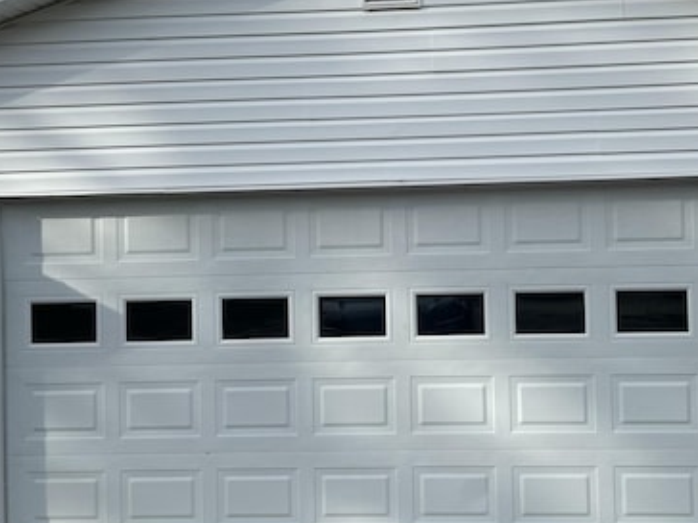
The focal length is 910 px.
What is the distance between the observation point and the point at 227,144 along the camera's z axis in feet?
20.3

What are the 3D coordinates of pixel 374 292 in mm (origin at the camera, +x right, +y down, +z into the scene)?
(179, 206, 6176)

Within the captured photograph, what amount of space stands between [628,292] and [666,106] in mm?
1246

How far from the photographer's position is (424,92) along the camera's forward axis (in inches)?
237

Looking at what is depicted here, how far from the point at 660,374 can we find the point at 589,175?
139 centimetres

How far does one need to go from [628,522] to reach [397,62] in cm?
339

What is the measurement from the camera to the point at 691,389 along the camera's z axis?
19.2 ft

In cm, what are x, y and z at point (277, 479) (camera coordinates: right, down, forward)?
(-48, 147, 623)

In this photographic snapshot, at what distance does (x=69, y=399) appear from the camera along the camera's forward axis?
645 centimetres

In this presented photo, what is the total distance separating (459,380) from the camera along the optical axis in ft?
19.9

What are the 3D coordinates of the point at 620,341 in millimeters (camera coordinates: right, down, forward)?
(1794, 533, 5932)

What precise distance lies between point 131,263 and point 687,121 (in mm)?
3858

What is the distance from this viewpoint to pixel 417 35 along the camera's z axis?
6.03 meters

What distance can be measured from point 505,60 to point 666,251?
166 centimetres

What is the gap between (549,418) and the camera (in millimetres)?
5981

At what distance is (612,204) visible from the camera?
596 cm

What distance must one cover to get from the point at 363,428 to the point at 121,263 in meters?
2.02

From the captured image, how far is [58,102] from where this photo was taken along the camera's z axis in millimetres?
6357
